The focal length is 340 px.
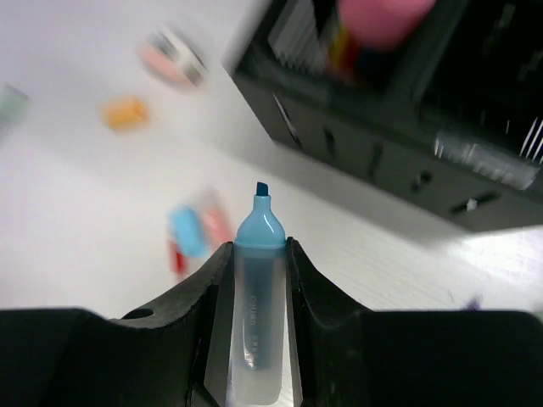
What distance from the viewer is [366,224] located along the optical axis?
29.7cm

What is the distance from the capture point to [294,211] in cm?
31.3

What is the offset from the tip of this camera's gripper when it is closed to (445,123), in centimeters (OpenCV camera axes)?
(9.7, -6.3, 2.8)

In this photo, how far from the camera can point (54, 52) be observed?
0.41 m

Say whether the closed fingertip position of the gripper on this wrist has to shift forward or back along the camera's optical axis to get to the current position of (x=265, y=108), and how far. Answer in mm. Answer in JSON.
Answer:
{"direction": "forward", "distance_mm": 83}

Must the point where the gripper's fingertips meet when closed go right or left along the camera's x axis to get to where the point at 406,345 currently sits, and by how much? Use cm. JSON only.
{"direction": "right", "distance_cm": 1.8}

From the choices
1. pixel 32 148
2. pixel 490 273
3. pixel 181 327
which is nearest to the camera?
pixel 181 327

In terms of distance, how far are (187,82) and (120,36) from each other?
12.7 cm

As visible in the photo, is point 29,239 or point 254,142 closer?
point 254,142

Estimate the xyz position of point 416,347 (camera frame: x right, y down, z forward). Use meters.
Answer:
(0.013, 0.013, 0.031)

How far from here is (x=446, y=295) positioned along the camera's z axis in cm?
27.4

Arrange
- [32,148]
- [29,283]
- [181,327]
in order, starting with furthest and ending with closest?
[32,148], [29,283], [181,327]

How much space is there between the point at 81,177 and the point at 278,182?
0.740 ft

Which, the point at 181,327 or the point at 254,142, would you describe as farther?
the point at 254,142

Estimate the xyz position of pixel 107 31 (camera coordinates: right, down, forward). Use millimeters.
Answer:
(-201, -211, 402)

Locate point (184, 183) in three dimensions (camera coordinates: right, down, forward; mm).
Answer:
(-91, -23, 343)

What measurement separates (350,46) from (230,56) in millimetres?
201

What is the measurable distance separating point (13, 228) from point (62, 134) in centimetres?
12.1

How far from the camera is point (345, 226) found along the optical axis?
30.1cm

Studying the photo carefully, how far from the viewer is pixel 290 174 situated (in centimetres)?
32.0

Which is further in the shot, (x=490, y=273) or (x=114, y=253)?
(x=114, y=253)

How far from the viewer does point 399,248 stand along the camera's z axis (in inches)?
11.33

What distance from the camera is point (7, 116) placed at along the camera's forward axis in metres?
0.41

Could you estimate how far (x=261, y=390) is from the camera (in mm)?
155

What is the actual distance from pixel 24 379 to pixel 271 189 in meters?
0.29

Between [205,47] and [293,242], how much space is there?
1.002ft

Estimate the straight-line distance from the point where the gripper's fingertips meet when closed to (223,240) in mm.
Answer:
174
